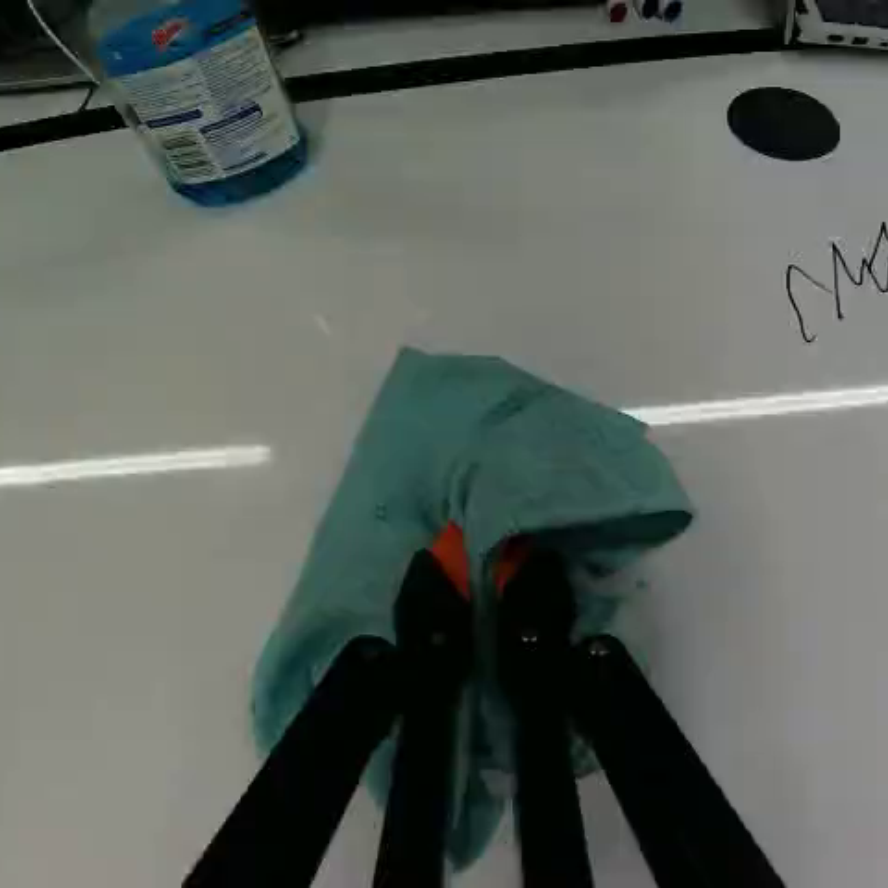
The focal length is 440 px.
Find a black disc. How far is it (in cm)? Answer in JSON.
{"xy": [777, 121], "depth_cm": 35.8}
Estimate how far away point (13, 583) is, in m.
0.249
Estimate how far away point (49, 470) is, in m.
0.274
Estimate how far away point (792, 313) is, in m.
0.295
